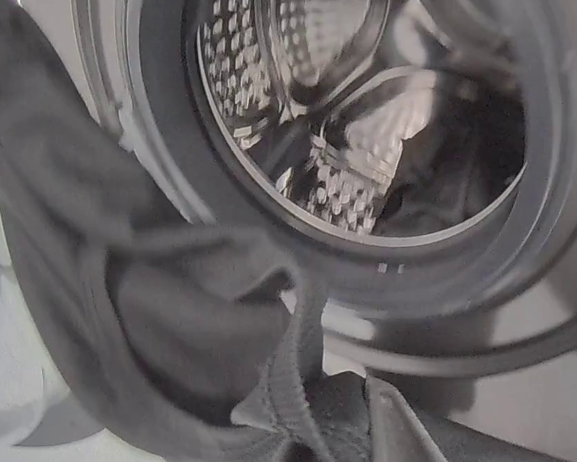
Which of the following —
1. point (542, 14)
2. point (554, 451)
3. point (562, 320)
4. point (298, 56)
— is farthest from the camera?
point (298, 56)

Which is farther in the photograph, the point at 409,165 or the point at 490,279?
the point at 409,165

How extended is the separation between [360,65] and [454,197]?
0.805 ft

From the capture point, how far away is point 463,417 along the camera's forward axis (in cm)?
30.7

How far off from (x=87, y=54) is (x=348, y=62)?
1.081 ft

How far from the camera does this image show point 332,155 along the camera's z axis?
1.890 feet

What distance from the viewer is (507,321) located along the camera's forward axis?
0.211m

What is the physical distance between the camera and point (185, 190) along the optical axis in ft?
1.096

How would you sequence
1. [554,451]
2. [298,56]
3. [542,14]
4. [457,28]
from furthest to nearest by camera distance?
[298,56] > [457,28] > [554,451] > [542,14]

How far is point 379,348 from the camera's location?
0.319 metres

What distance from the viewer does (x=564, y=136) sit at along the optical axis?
12.4cm

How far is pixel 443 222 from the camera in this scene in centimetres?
32.6

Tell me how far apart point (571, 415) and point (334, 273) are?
0.791ft

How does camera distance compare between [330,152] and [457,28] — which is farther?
[330,152]

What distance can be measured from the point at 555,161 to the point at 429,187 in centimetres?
21.7

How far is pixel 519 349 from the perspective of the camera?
21.7 centimetres

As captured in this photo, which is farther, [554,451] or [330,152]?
[330,152]

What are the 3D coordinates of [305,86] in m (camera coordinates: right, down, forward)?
(0.022, -0.228, 0.543)

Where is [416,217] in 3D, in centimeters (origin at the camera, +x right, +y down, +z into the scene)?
(13.2, -1.3, 35.7)

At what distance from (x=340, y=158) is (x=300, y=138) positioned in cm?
7.4

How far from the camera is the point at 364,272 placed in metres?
0.317

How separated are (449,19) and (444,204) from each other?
0.720ft

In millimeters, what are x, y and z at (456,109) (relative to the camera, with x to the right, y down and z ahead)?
(211, -154, 408)
